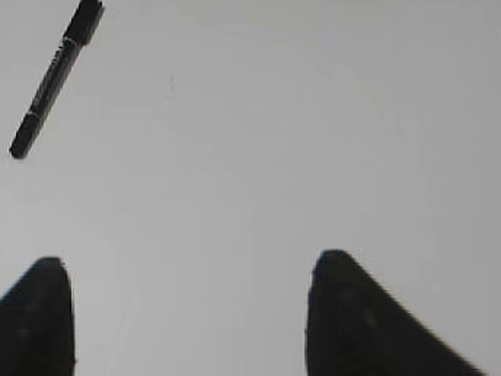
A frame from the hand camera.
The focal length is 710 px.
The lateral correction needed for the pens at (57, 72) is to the left.
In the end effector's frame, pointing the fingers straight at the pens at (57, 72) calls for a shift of 8 cm left and 5 cm down.
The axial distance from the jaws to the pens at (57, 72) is 31 cm.
